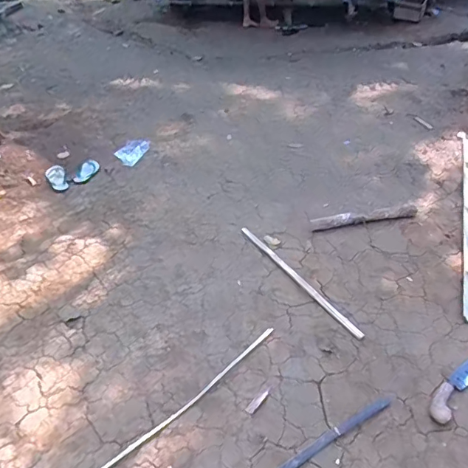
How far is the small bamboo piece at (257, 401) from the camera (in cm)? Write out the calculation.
Endpoints: (270, 387), (247, 413)
Physical span ≈ 12.1 cm
Span in the image = √((270 − 247)² + (413 − 387)²) = 35 px
Focal length ≈ 470 px
Distance = focal length × physical span / span in the image = 470 × 12.1 / 35 = 162.5 cm
